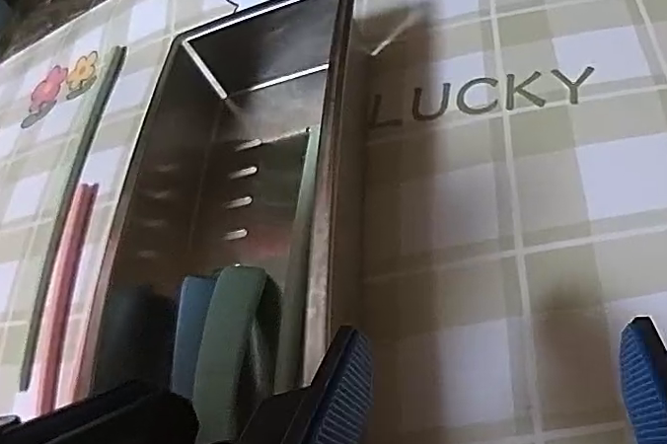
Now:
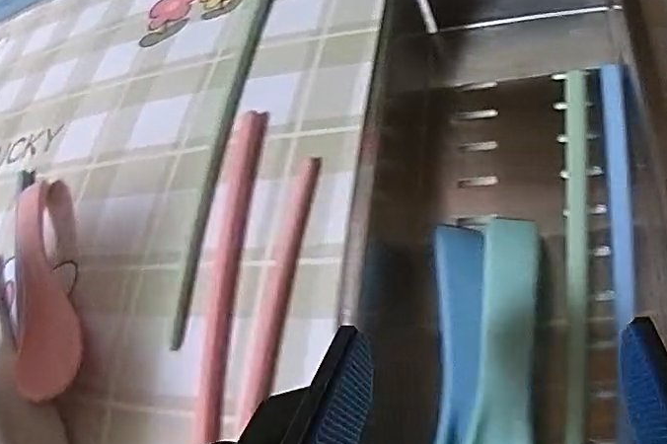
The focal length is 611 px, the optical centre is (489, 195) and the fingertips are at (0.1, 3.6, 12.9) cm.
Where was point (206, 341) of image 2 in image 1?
[41, 383]
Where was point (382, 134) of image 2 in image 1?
[145, 200]
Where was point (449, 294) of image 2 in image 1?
[180, 338]
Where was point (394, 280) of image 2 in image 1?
[152, 327]
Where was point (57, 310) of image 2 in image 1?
out of view
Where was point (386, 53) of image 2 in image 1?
[149, 129]
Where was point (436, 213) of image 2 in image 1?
[200, 264]
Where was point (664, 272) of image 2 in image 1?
[319, 316]
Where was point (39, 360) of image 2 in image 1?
out of view
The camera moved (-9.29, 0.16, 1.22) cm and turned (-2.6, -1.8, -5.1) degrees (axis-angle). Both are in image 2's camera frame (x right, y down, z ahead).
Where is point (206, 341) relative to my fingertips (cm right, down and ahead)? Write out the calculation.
Same point in image 1: (41, 383)
Lens distortion: too large to triangulate
Estimated depth ≈ 20.6 cm
Right of the camera ≈ -10.6 cm
Down from the camera ≈ 5.5 cm
Offset = (right, down, depth) - fingertips = (-10.6, 5.5, 20.6) - (0.1, 3.6, 12.9) = (-10.7, 1.9, 7.7) cm
Would closing now pinch that exact spot? no
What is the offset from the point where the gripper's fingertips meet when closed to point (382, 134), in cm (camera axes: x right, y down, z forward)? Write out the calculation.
Same point in image 1: (145, 200)
Lens distortion: too large to triangulate
Estimated depth ≈ 19.5 cm
Right of the camera = (x - centre x) · depth / focal length = (382 - 489) · 19.5 / 611 = -3.4 cm
Down from the camera = (y - centre y) · depth / focal length = (134 - 195) · 19.5 / 611 = -1.9 cm
Offset = (right, down, depth) - fingertips = (-3.4, -1.9, 19.5) - (0.1, 3.6, 12.9) = (-3.5, -5.5, 6.6) cm
Would closing now pinch that exact spot? no
